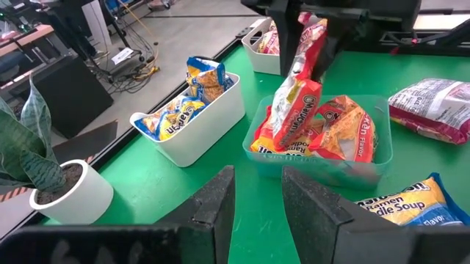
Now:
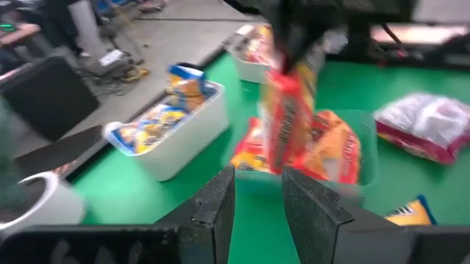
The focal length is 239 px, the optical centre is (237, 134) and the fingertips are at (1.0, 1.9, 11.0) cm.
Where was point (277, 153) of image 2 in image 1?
[293, 138]
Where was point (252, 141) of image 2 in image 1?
[270, 127]
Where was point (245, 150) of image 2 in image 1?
[264, 135]
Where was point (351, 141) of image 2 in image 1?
[366, 123]
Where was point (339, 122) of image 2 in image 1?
[354, 106]
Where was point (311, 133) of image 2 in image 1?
[327, 116]
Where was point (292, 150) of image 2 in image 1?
[308, 134]
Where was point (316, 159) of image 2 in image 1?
[332, 140]
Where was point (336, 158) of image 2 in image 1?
[352, 139]
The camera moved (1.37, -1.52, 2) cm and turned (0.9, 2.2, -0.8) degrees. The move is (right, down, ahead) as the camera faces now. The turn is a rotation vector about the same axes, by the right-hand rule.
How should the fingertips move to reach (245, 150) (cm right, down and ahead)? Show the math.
Same point in image 1: (264, 135)
Lens distortion: small
With the camera's turn undone = (264, 135) rotated by (-0.9, -2.2, 0.8) degrees = (255, 139)
Parallax in y = 139 - 150 = -11 px
Pixels from centre = 139 - 134 = 5 px
Depth = (focal length * move down - pixels from centre * move ahead) / parallax = (239 * (-1.52) - 5 * 2) / (-11) = (-363.28 - 10) / (-11) = -373.28 / (-11) = 33.9 cm
Right of the camera = (x - centre x) * depth / focal length = (245 - 237) * 33.9 / 239 = 1.1 cm
Down from the camera = (y - centre y) * depth / focal length = (150 - 134) * 33.9 / 239 = 2.3 cm
Offset = (right, down, depth) - fingertips = (1.1, 2.3, 33.9) - (1.0, 1.9, 11.0) = (0.1, 0.4, 22.9) cm
If I closed now, would that point be between the fingertips? no
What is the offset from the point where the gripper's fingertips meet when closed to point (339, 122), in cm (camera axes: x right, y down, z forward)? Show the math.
Same point in image 1: (354, 106)
Lens distortion: small, but the point shifts too little to triangulate reliably
Depth by eye ≈ 29.1 cm
Right of the camera ≈ 12.6 cm
Down from the camera ≈ -1.4 cm
Offset = (right, down, depth) - fingertips = (12.6, -1.4, 29.1) - (1.0, 1.9, 11.0) = (11.6, -3.3, 18.1) cm
If I closed now, would that point be between the fingertips? no
